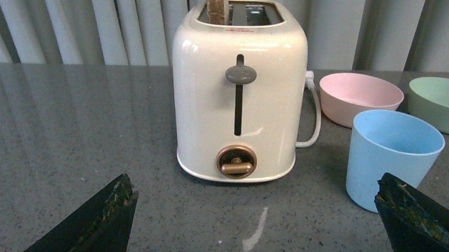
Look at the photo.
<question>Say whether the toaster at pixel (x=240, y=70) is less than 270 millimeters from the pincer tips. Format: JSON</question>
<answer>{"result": true}</answer>
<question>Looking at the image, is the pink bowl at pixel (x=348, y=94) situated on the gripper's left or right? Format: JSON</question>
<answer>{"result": "right"}</answer>
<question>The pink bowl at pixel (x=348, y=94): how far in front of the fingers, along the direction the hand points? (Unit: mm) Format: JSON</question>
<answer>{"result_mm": 363}</answer>
